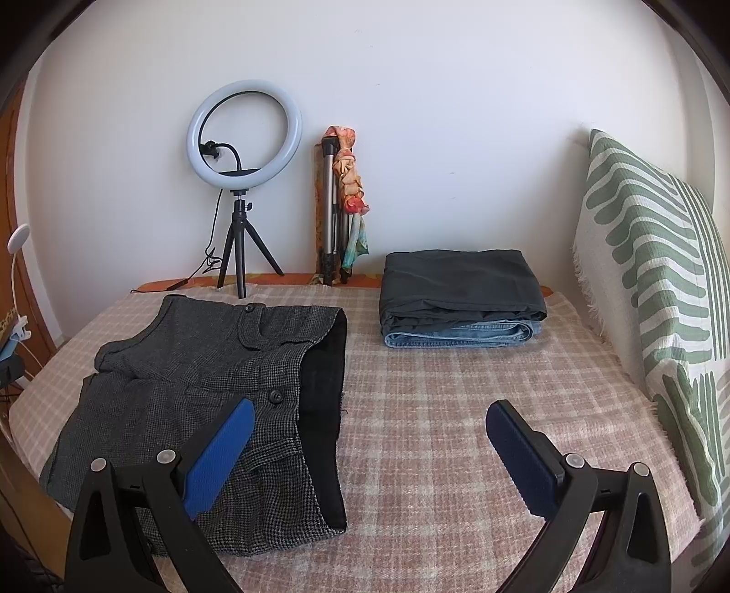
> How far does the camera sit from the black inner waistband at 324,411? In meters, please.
The depth is 0.279 meters.
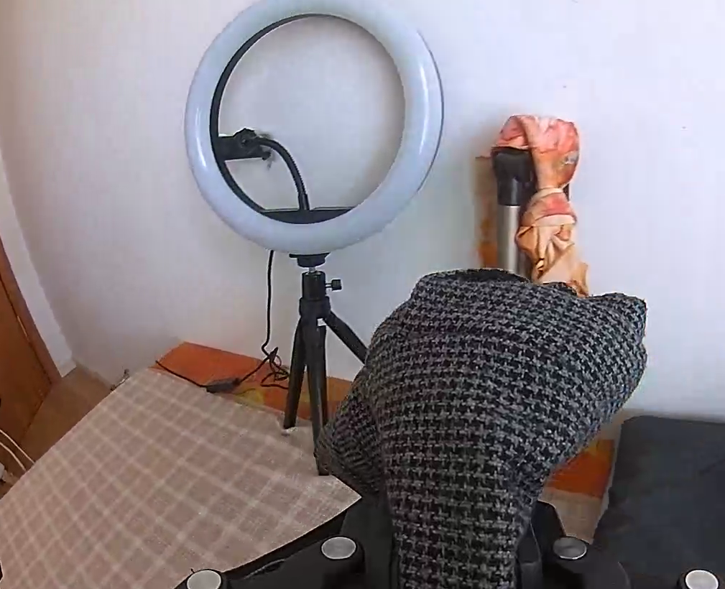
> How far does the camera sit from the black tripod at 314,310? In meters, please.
The depth is 0.415 meters.
